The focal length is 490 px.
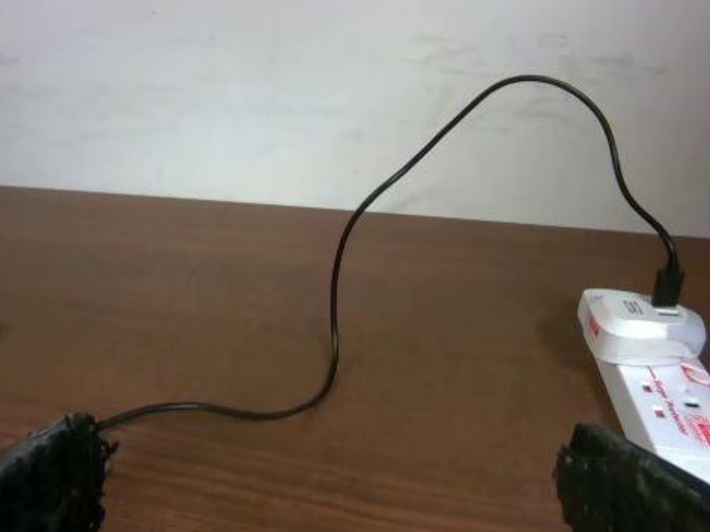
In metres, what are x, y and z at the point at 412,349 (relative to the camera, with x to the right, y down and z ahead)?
(0.046, 0.066, 0.392)

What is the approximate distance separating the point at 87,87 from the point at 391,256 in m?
0.45

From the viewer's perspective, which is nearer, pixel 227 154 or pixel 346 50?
pixel 346 50

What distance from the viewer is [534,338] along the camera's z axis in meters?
0.41

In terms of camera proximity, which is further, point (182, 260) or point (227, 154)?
point (227, 154)

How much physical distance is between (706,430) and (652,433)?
3.3 centimetres

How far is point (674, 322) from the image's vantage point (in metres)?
0.33

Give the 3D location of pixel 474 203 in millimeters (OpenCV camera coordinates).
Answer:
(149, -78, 616)

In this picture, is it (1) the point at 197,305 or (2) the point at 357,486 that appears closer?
(2) the point at 357,486

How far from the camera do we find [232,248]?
0.54 m

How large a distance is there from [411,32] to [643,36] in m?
0.24

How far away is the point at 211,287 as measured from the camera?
0.46 meters

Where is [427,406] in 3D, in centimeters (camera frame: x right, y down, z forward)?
(5.0, 9.7, 33.8)

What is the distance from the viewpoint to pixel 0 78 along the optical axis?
2.012ft

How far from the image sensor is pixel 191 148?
2.057 feet

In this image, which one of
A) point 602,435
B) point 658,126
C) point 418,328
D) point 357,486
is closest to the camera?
point 602,435

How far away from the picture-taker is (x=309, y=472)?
0.29 meters

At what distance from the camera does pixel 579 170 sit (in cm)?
57.9

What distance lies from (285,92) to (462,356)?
1.247ft

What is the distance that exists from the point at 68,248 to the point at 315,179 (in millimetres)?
299

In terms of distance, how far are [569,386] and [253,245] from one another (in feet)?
1.13

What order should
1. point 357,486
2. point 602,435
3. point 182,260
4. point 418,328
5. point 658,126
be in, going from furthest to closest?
point 658,126
point 182,260
point 418,328
point 357,486
point 602,435

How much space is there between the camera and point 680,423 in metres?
0.30
